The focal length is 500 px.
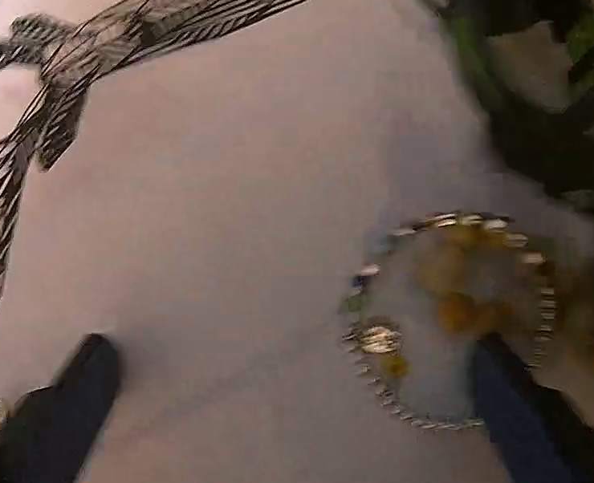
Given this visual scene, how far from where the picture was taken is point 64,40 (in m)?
0.158

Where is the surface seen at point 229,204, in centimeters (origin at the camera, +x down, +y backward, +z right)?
(-1.0, -13.5, -1.8)

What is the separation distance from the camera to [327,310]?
0.125 m

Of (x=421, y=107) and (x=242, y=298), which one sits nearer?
(x=242, y=298)

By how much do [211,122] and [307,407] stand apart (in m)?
0.086

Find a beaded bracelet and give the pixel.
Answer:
(446,314)

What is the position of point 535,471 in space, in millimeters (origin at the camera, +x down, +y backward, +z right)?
(43, -76, 43)

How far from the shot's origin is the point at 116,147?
14.1 cm

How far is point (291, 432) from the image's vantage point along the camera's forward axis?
0.374 feet

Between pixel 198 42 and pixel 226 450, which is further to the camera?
pixel 198 42

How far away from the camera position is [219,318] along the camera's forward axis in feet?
0.406

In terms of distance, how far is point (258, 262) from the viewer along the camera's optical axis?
129 millimetres

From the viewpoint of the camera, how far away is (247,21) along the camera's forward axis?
160 millimetres

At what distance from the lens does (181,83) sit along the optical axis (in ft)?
0.491

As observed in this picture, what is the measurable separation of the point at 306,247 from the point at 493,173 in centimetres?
6.1

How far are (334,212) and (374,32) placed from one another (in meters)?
0.070

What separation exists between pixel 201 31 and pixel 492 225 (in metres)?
0.115
